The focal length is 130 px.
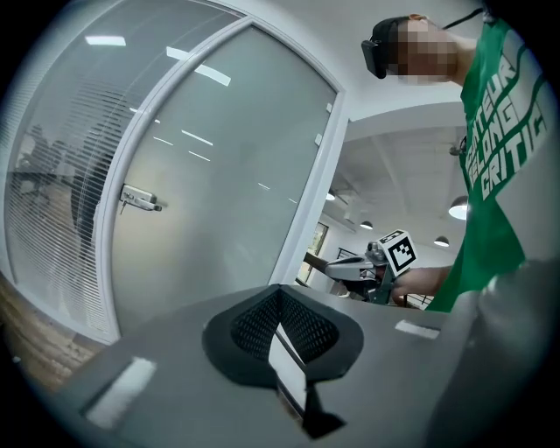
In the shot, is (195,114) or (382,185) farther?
(382,185)

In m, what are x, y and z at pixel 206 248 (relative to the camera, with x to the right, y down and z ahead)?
(-0.357, 0.137, 0.592)

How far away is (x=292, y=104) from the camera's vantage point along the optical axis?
65.9 cm

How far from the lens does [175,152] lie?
1.455 feet

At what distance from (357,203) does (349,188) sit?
2.136 ft

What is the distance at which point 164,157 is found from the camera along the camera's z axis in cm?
42.4

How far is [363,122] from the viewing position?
0.841 meters

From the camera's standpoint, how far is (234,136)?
55.6 cm

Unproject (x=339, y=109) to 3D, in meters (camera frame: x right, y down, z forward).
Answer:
(0.474, -0.884, 0.812)

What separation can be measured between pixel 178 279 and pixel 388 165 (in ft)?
13.678

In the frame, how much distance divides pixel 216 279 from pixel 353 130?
1.565m

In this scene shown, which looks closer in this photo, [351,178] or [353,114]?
[353,114]

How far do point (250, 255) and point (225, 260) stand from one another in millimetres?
140

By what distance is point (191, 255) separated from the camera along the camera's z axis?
1.826 ft

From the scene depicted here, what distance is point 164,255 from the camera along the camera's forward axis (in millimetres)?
492

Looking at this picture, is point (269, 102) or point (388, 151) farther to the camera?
point (388, 151)

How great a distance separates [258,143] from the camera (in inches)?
24.42
